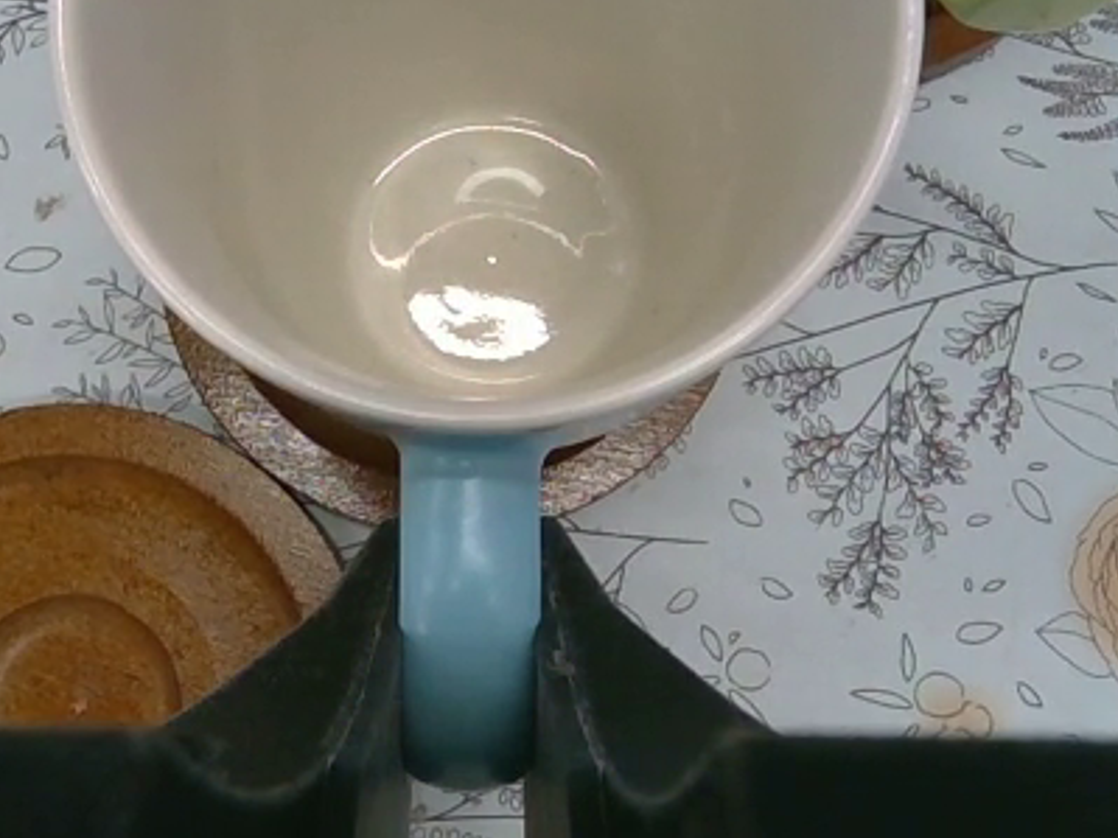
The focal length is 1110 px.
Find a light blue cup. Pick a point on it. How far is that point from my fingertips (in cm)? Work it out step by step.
Where the fingertips would meet: pixel (472, 543), depth ≈ 14.9 cm
Light blue cup: pixel (486, 40), depth ≈ 15.2 cm
Ahead = object depth − fingertip depth = 15.2 − 14.9 = 0.3 cm
Right of the fingertips ≈ 0.2 cm
Down from the fingertips ≈ -6.9 cm
Straight-line distance = √(ahead² + right² + down²) = √(0.3² + 0.2² + (-6.9)²) = 6.9 cm
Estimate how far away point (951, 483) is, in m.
0.213
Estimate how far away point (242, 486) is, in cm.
19.7
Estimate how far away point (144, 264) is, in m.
0.097
